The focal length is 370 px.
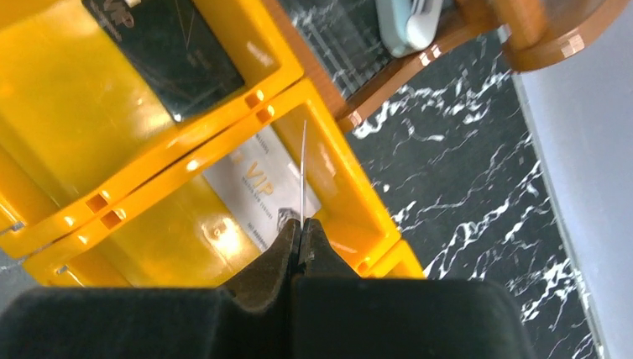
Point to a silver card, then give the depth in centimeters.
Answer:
[259, 188], 27.3 centimeters

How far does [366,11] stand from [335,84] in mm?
68

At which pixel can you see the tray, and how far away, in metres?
[217, 138], 0.186 metres

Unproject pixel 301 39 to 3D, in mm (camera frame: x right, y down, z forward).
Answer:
(-10, -100, 260)

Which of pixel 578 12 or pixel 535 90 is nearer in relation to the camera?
pixel 578 12

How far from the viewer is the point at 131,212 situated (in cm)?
17.1

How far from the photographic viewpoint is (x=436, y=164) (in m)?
0.347

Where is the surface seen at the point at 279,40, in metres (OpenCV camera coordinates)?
(-0.020, -0.075, 0.197)

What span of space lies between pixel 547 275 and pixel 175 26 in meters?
0.470

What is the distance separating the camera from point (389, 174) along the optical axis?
32.6 centimetres

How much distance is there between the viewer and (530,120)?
15.69 inches

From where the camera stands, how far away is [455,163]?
357mm

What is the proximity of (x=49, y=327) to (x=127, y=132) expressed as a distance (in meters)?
0.231

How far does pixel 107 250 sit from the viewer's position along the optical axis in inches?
9.26

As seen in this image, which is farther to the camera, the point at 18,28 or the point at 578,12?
the point at 18,28

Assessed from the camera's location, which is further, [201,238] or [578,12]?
[201,238]

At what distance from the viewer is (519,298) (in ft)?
1.354

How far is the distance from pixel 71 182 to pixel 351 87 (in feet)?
0.691

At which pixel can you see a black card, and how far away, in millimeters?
(166, 40), 238 millimeters

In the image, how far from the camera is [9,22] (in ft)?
0.666

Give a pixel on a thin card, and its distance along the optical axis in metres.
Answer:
(303, 157), 0.251 metres
